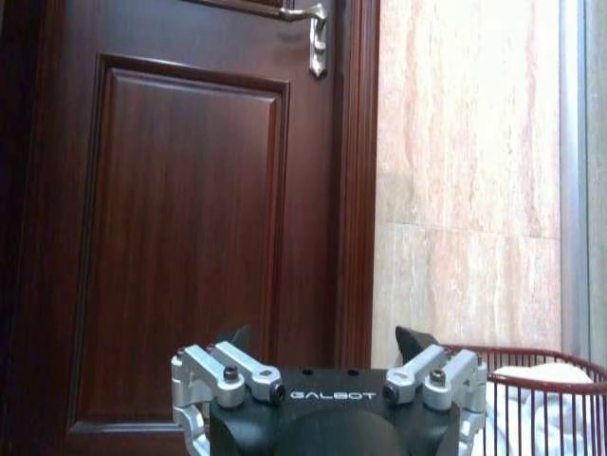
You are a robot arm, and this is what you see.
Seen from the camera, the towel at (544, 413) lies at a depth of 48 centimetres.
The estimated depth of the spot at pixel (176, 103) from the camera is 74 centimetres.
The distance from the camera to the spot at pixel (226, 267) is 74 centimetres.
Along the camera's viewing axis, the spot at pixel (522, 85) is 78 centimetres out.
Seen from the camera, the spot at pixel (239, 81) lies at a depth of 77 centimetres.
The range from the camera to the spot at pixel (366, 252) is 67 centimetres.
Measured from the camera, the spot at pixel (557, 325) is 75 centimetres away.
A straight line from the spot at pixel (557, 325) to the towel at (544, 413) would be 36 centimetres long.
